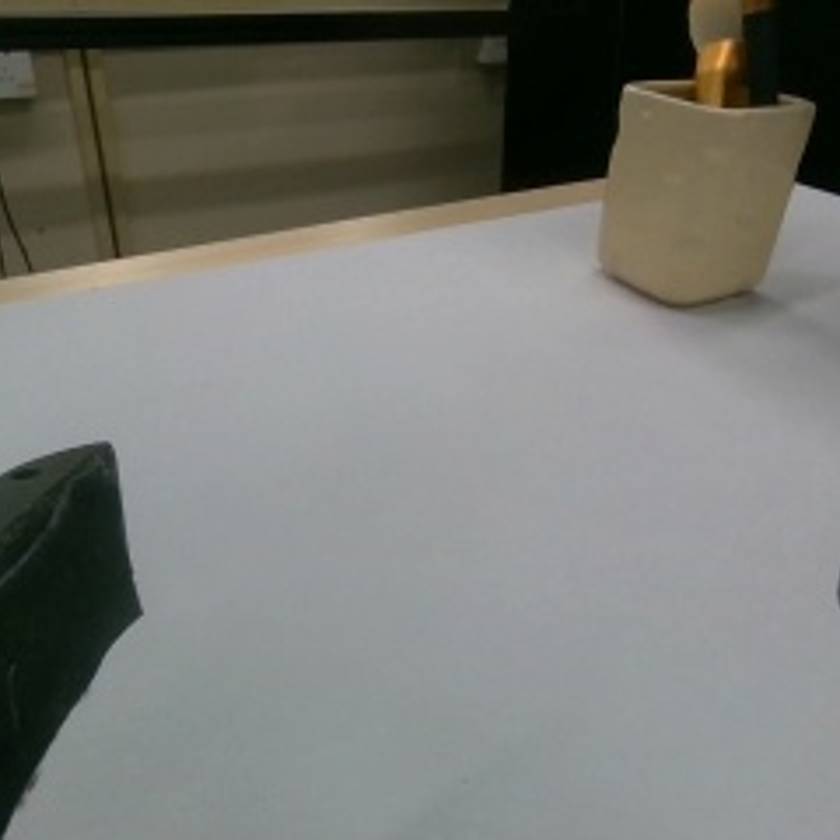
Edge to edge, the cream square cup spans 9.5 cm.
The camera sees the cream square cup at a depth of 38.3 cm.
